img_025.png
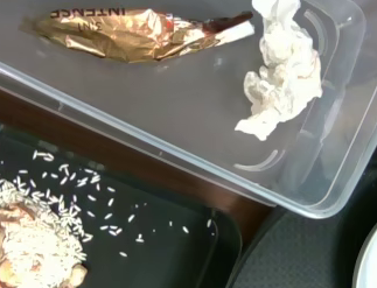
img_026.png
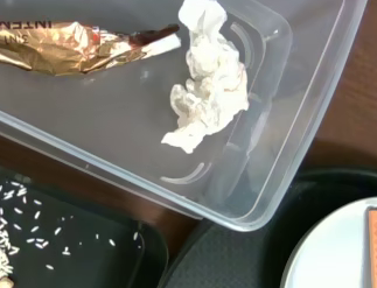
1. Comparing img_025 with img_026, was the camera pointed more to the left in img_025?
yes
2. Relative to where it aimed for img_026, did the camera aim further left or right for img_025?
left
